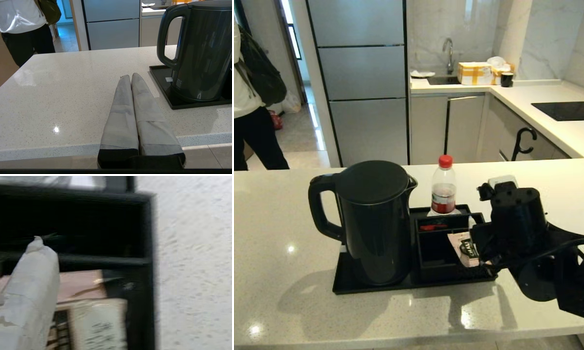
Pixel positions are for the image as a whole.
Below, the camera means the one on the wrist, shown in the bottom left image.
From the lens, the organiser box at pixel (143, 266) is about 18.7 centimetres away.
The z-distance from the camera to the beige sachet at pixel (92, 346) is 17.0 centimetres.
The distance between the camera and point (149, 290) comes out to 18.4 centimetres.
